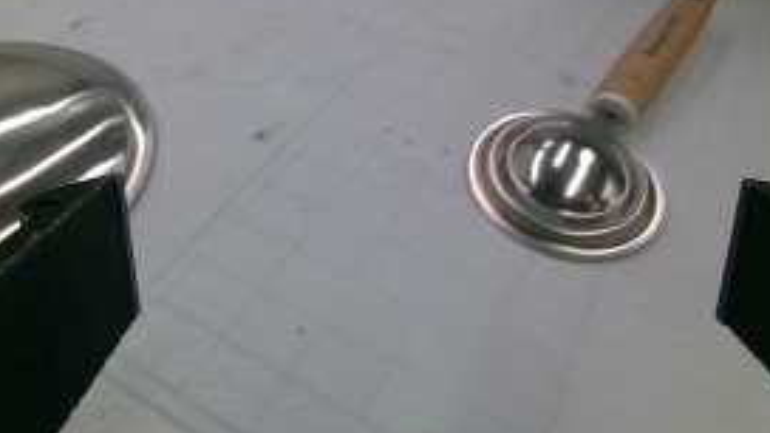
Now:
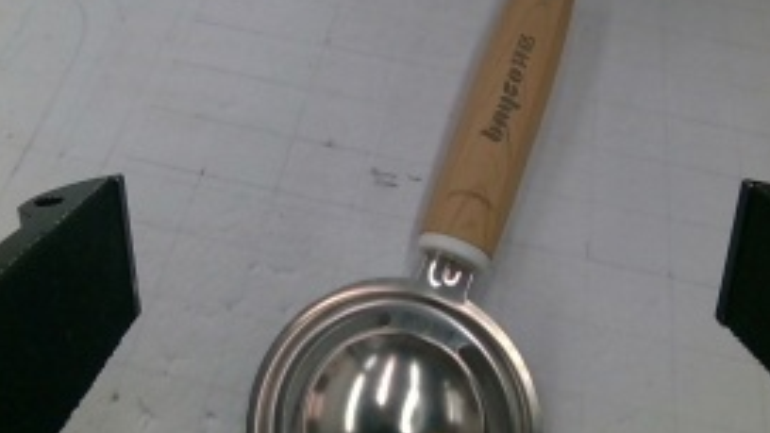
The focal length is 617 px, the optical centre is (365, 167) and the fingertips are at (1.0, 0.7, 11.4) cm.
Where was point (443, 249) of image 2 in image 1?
[610, 99]
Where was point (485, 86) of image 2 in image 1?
[646, 33]
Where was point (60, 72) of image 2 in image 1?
out of view
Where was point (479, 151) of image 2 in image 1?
[639, 59]
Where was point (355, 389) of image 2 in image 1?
[537, 156]
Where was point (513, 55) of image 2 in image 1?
[667, 22]
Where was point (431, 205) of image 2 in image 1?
[603, 82]
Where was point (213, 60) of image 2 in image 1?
[462, 6]
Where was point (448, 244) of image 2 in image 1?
[614, 96]
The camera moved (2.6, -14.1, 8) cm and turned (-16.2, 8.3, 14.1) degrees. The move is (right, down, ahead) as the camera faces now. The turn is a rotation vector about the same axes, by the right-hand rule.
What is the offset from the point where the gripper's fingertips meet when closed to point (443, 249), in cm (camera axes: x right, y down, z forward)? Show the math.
In image 1: (610, 99)
Lens distortion: small
Without the rotation = (610, 99) rotated by (16.2, -8.3, -14.1) degrees = (482, -131)
Parallax in y = -131 - 249 = -380 px
Pixels from centre = -131 - 167 = -298 px
Depth = (focal length * move down - pixels from centre * move ahead) / parallax = (617 * (-14.1) - (-298) * 8) / (-380) = (-8699.7 - (-2384)) / (-380) = -6315.7 / (-380) = 16.6 cm
Right of the camera = (x - centre x) * depth / focal length = (443 - 365) * 16.6 / 617 = 2.1 cm
Down from the camera = (y - centre y) * depth / focal length = (249 - 167) * 16.6 / 617 = 2.2 cm
Offset = (right, down, depth) - fingertips = (2.1, 2.2, 16.6) - (1.0, 0.7, 11.4) = (1.1, 1.5, 5.2) cm
Between the fingers? no
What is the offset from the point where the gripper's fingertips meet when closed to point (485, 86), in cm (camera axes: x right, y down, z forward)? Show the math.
In image 1: (646, 33)
Lens distortion: small
Without the rotation = (646, 33) rotated by (16.2, -8.3, -14.1) degrees = (506, -214)
Parallax in y = -214 - 86 = -300 px
Pixels from centre = -214 - 167 = -381 px
Depth = (focal length * move down - pixels from centre * move ahead) / parallax = (617 * (-14.1) - (-381) * 8) / (-300) = (-8699.7 - (-3048)) / (-300) = -5651.7 / (-300) = 18.8 cm
Right of the camera = (x - centre x) * depth / focal length = (485 - 365) * 18.8 / 617 = 3.7 cm
Down from the camera = (y - centre y) * depth / focal length = (86 - 167) * 18.8 / 617 = -2.5 cm
Offset = (right, down, depth) - fingertips = (3.7, -2.5, 18.8) - (1.0, 0.7, 11.4) = (2.7, -3.2, 7.4) cm
Between the fingers? no
